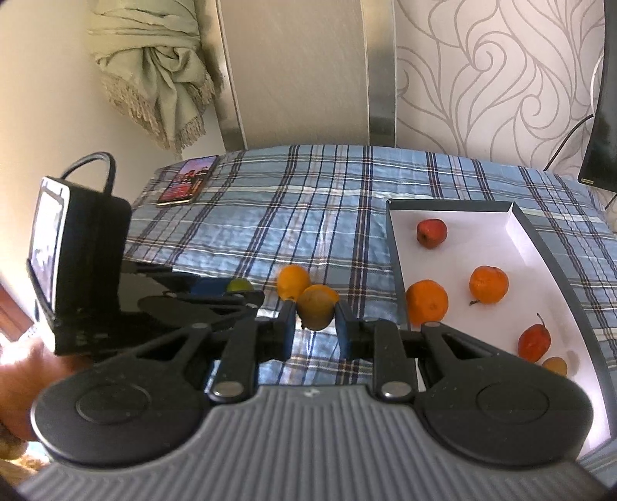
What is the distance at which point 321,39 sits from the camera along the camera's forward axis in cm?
44.6

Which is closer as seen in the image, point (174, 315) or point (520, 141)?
point (174, 315)

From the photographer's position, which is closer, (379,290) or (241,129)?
(379,290)

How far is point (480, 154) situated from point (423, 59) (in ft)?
0.817

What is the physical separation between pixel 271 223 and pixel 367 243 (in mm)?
128

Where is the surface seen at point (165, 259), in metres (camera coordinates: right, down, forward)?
(-0.192, 0.029, 0.339)

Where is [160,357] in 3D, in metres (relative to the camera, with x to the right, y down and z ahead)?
(-0.044, 0.035, 0.069)

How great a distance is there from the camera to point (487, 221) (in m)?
0.310

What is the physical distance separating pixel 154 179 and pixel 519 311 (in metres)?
0.659

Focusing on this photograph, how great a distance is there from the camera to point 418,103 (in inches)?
20.71

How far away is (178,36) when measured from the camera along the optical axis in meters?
0.411

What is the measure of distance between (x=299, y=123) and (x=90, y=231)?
538mm

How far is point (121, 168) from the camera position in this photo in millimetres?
519

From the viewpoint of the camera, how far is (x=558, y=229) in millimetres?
301

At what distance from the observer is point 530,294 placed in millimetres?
234

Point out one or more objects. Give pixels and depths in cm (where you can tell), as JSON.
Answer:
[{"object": "small yellow fruit", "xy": [555, 365]}, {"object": "grey box", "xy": [397, 254], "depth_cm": 24.9}, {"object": "red pear-like fruit", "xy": [533, 342], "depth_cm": 17.0}, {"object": "red apple", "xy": [431, 232], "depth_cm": 29.0}, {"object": "small yellow-brown fruit", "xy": [316, 311], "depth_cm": 13.6}]

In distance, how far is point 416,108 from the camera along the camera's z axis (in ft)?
1.756

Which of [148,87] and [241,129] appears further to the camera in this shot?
[241,129]
